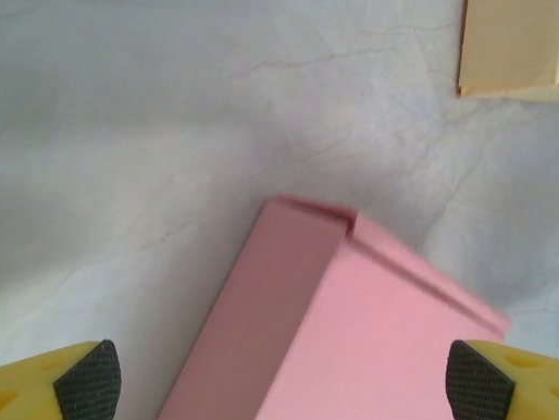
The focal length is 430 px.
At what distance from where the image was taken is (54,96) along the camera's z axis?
104 mm

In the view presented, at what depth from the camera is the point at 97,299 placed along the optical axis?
0.393 feet

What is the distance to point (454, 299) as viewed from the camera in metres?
0.141

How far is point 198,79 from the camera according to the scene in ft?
0.402

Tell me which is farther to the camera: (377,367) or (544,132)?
(544,132)

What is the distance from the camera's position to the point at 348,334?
116 millimetres

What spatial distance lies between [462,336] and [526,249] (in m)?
0.132

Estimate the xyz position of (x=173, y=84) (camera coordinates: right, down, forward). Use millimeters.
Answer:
(-30, -35, 119)

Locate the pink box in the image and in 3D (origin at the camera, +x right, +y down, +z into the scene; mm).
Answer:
(339, 363), at (16, 42, 117)

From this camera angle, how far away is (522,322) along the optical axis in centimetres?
26.7

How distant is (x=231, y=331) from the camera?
0.126 meters

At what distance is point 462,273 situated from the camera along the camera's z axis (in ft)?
0.717

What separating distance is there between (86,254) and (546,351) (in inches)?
12.26

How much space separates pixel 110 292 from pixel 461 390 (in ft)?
0.304

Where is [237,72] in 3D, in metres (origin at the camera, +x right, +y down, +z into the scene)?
(-0.013, -0.042, 0.129)

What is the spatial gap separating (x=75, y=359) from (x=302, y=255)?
0.197 ft

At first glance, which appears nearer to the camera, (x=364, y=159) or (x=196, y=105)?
(x=196, y=105)

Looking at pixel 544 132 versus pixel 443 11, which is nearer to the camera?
pixel 443 11
